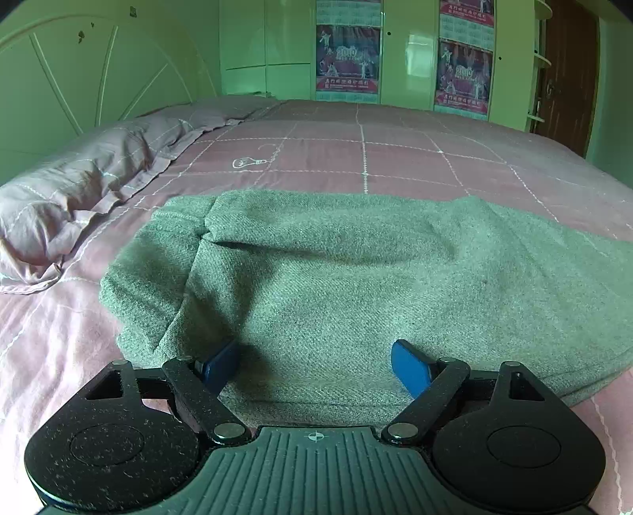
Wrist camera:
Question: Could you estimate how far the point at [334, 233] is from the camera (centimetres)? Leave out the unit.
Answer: 20.6

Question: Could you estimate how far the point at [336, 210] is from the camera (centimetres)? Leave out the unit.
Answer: 23.7

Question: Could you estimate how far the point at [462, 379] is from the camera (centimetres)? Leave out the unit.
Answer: 8.5

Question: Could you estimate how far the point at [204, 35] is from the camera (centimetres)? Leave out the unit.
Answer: 115.5

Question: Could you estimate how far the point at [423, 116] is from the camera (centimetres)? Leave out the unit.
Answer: 91.1

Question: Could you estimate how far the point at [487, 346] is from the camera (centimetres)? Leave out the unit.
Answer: 15.1

